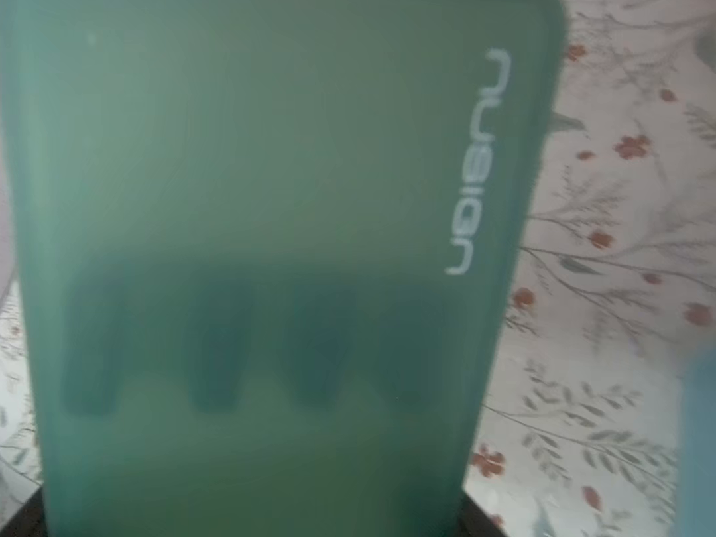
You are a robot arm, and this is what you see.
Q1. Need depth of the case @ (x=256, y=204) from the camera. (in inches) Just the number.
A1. 2.3

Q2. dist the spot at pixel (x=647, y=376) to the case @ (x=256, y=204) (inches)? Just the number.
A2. 11.1

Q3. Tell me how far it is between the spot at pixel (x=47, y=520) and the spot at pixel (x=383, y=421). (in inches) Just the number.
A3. 2.2

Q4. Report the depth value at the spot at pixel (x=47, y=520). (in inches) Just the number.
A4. 2.5

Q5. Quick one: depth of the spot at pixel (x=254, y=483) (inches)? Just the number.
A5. 2.8

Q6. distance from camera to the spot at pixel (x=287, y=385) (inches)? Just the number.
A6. 2.6

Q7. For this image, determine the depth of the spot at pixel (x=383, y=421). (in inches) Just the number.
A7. 2.9

